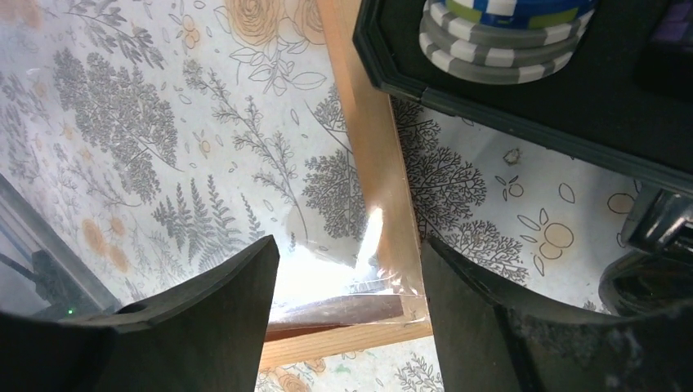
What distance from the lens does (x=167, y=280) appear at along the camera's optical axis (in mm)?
305

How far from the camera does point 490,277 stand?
0.313 feet

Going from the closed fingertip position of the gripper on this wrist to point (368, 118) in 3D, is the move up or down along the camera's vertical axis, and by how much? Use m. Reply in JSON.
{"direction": "up", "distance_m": 0.056}

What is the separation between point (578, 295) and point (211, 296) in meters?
0.142

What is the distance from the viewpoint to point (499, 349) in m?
0.070

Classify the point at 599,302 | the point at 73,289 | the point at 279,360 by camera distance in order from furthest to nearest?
the point at 73,289 > the point at 279,360 > the point at 599,302

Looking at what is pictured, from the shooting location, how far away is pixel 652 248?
90 mm

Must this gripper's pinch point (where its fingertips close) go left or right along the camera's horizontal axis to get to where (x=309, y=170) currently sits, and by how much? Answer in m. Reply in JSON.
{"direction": "left", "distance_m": 0.021}

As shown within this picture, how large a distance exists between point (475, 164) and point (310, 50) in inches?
3.72

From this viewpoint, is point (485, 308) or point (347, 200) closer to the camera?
point (485, 308)

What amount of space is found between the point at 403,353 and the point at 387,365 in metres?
0.016

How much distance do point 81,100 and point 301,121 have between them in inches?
8.67

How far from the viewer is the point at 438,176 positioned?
0.519 ft

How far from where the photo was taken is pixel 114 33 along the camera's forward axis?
23.8 centimetres

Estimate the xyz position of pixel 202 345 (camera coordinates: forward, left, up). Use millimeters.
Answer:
(75, 32, -31)

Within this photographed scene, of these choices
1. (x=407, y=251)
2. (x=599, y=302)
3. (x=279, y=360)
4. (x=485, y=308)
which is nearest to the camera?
(x=485, y=308)

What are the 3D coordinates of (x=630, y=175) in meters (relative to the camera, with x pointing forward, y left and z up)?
(0.082, -0.066, 0.006)

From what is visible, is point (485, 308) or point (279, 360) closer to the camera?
point (485, 308)

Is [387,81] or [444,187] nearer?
[387,81]

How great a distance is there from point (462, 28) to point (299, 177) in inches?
5.12

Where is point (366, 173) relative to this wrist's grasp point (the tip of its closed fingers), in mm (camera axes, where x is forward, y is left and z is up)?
(23, -9, 31)

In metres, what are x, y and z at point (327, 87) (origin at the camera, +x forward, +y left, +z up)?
(0.172, 0.011, 0.055)

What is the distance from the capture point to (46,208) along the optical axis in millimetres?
387

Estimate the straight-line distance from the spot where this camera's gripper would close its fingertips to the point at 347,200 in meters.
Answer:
0.041

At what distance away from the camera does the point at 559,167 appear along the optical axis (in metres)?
0.134

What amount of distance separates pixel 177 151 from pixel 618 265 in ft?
0.822

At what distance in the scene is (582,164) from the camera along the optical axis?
130mm
